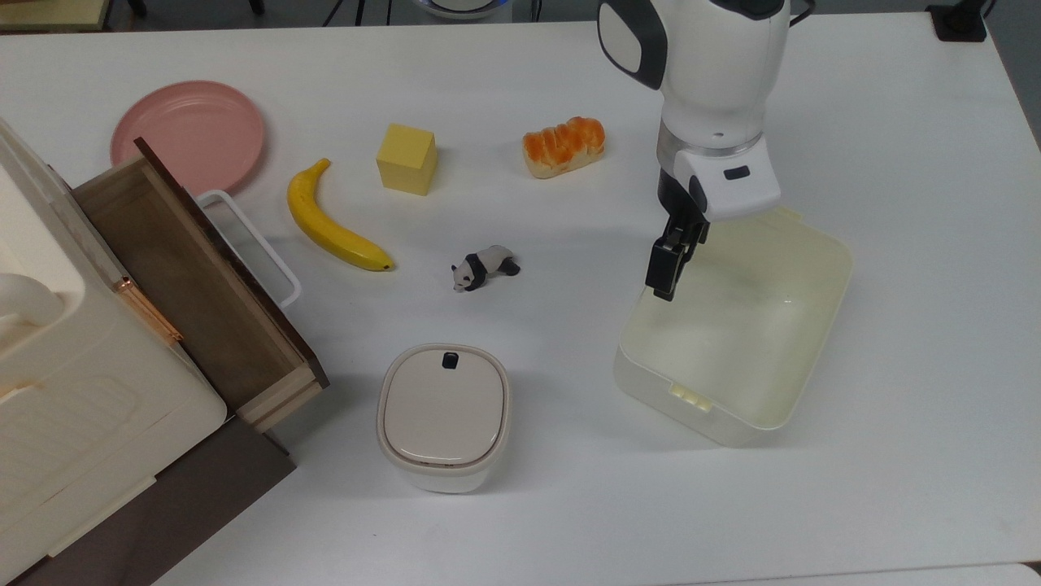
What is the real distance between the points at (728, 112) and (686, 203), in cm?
11.8
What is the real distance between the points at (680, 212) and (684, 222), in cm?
1.3
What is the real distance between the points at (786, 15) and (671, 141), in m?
0.136
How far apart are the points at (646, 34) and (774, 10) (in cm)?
10.1
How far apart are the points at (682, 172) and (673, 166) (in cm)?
1.3
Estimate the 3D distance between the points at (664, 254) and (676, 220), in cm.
3.5
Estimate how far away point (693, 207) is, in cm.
67.9
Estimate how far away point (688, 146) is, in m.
0.616
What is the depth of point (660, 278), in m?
0.735
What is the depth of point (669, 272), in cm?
71.1
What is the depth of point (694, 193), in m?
0.629
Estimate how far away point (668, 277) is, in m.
0.717
